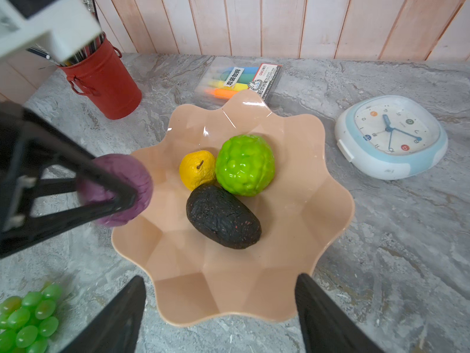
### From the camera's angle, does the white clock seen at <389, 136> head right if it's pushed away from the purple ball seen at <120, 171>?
yes

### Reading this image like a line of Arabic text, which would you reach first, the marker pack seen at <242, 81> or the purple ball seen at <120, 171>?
the marker pack

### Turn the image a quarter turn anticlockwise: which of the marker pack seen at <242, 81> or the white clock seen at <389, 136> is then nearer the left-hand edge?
the marker pack

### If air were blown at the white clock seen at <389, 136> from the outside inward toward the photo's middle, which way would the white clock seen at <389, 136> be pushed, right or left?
left

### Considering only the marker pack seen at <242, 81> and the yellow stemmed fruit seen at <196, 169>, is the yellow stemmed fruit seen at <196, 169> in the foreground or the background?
the foreground

